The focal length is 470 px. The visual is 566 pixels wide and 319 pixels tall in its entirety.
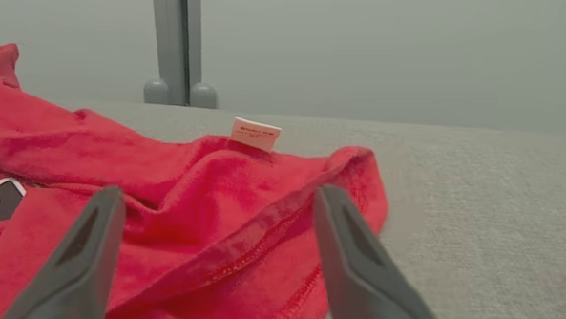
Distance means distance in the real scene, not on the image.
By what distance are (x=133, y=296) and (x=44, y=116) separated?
0.14 meters

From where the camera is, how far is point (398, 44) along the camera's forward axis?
63.9cm

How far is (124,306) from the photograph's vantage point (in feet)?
0.57

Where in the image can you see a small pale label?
(254,132)

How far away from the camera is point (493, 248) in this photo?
253mm

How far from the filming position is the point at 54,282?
0.07 m

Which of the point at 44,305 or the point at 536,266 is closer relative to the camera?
the point at 44,305

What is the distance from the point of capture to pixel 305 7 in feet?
2.02

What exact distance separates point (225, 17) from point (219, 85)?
100mm

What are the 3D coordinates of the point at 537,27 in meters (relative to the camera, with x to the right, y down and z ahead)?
(0.307, -0.162, 0.623)

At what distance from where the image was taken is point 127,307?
6.84 inches

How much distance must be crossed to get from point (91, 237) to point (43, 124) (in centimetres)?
20.2

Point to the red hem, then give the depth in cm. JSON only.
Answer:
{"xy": [267, 309], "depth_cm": 19.7}

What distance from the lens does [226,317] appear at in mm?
190

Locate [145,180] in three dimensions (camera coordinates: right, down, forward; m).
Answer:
(-0.071, 0.011, 0.236)

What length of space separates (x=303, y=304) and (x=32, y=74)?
2.110ft

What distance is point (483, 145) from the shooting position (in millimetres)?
357

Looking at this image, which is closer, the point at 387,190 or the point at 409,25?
the point at 387,190

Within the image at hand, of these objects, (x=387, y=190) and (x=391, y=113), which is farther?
(x=391, y=113)
